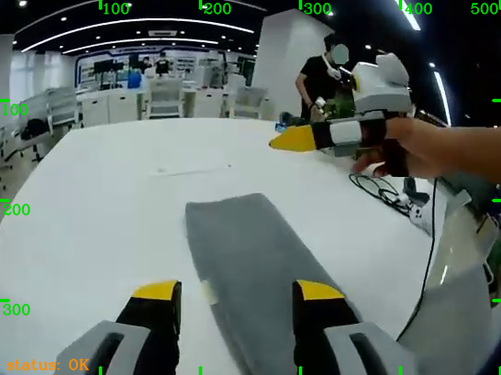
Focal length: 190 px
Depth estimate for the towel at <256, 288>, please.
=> roughly 25.9 cm
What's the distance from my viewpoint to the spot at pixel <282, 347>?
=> roughly 17.8 cm
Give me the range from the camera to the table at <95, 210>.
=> roughly 30.7 cm
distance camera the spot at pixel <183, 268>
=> roughly 26.3 cm
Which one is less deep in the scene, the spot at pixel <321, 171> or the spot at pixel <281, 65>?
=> the spot at pixel <321, 171>
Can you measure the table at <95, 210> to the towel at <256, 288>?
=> roughly 34.7 cm
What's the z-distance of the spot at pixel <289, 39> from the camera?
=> roughly 259.1 cm
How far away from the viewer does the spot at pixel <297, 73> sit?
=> roughly 275.1 cm
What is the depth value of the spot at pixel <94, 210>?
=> roughly 30.6 cm
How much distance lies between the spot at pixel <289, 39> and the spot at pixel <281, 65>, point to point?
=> roughly 52.8 cm
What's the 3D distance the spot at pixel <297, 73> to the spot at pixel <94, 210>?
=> roughly 329.2 cm
